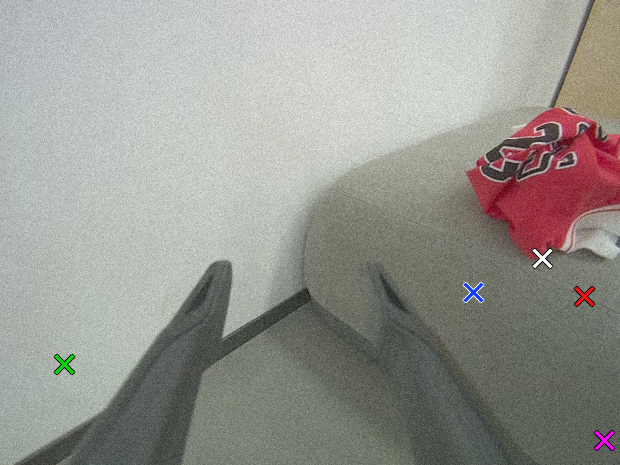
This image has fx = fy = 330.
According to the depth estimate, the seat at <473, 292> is 0.387 metres from the camera.
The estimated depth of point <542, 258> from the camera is 0.357 metres.
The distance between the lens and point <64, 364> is 0.410 metres.
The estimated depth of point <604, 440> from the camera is 0.327 metres.
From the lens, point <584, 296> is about 0.327 metres away.
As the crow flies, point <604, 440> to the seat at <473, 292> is 0.193 metres.
